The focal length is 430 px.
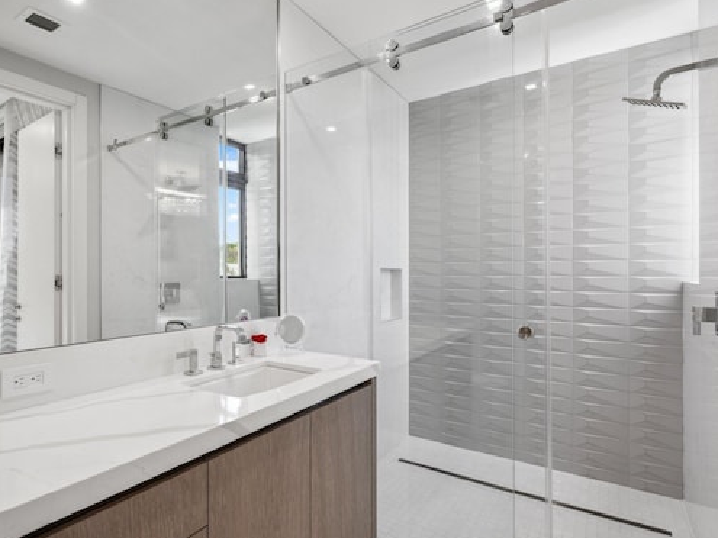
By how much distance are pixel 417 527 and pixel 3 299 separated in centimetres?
174

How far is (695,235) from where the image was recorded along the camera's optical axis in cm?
234

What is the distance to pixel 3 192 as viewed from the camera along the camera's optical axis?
1.10 meters

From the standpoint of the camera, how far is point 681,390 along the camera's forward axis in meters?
2.36

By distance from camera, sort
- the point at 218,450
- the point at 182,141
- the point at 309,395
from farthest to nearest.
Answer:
the point at 182,141
the point at 309,395
the point at 218,450

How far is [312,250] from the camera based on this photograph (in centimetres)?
212

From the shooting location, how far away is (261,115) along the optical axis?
192 centimetres

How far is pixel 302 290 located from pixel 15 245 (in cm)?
116

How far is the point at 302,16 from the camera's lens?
7.02 ft

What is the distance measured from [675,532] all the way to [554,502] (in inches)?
20.4

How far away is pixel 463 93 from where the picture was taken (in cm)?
185

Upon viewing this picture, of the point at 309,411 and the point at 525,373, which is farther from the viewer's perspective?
the point at 525,373

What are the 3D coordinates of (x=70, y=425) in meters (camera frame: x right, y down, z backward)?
(-0.67, 0.36, -0.95)

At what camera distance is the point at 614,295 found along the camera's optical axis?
2.51 metres

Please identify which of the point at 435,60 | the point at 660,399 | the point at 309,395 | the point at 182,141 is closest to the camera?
the point at 309,395

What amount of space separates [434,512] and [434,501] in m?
0.04

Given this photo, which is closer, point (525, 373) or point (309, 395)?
point (309, 395)

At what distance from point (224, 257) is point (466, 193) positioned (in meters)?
1.06

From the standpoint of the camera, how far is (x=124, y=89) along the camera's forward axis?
1391 mm

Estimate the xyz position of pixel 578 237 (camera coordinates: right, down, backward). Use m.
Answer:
(1.28, -0.19, -2.58)

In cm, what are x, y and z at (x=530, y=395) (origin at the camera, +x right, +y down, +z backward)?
(71, 53, -181)

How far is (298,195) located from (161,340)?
0.95 metres

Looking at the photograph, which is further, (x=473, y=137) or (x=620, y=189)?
(x=620, y=189)
